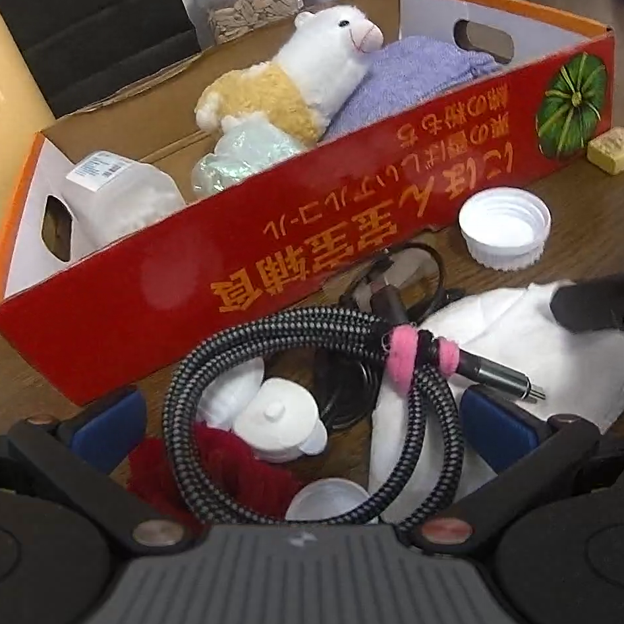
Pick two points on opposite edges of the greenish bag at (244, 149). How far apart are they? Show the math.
True size: about 5.0 cm
Edge pixels: (192, 177), (281, 131)
Size in pixels = sqrt((281 - 192)^2 + (177 - 131)^2) = 100 px
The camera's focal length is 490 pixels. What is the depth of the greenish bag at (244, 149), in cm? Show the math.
Distance = focal length * true size / size in pixels = 490 * 5.0 / 100 = 24.5 cm
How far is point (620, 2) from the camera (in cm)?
41.8
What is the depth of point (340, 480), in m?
0.143
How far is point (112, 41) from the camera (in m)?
0.453
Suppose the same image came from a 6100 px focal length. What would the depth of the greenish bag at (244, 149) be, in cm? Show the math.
Distance = focal length * true size / size in pixels = 6100 * 5.0 / 100 = 305.0 cm
